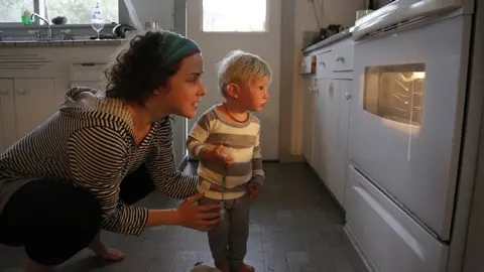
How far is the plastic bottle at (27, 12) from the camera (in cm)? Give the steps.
Edge pixels: (25, 0), (27, 25)
Physical size ≈ 20.9 cm
Size in pixels = sqrt((27 - 25)^2 + (25 - 0)^2) = 25 px
Focal length ≈ 400 px
Depth = focal length * physical size / size in pixels = 400 * 20.9 / 25 = 334.4 cm
